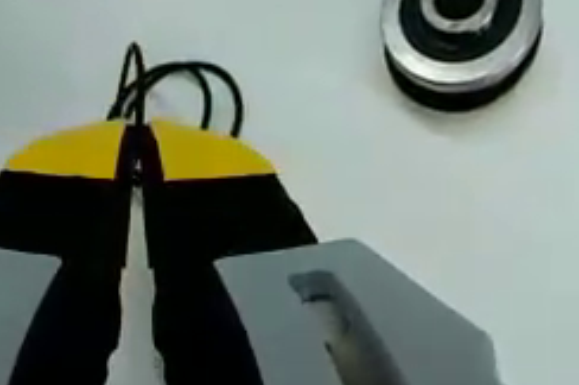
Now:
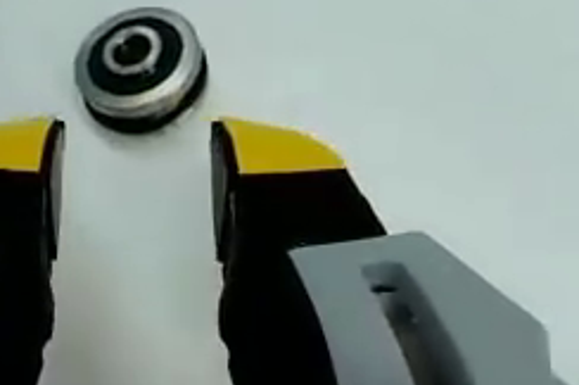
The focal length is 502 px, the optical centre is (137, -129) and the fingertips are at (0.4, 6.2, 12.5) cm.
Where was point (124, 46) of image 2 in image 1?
out of view
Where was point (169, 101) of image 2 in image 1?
[508, 63]
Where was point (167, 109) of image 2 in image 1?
[502, 74]
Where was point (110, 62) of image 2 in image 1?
[431, 16]
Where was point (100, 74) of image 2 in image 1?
[417, 32]
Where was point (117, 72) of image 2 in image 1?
[441, 28]
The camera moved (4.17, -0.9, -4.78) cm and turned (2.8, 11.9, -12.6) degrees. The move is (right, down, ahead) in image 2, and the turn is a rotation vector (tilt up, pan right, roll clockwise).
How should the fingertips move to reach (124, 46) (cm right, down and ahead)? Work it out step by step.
In image 1: out of view, so can't triangulate
Depth by eye ≈ 15.4 cm
Right of the camera ≈ -0.4 cm
Down from the camera ≈ 5.6 cm
From the fingertips = (right, down, depth) - fingertips = (-0.4, 5.6, 15.4) - (0.4, 6.2, 12.5) = (-0.8, -0.6, 2.9) cm
Between the fingers? no
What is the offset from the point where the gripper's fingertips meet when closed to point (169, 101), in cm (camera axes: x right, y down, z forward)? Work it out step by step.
In image 1: (508, 63)
Lens distortion: too large to triangulate
Depth by eye ≈ 13.9 cm
Right of the camera ≈ 1.0 cm
Down from the camera ≈ 6.8 cm
From the fingertips = (right, down, depth) - fingertips = (1.0, 6.8, 13.9) - (0.4, 6.2, 12.5) = (0.6, 0.6, 1.4) cm
Between the fingers? maybe
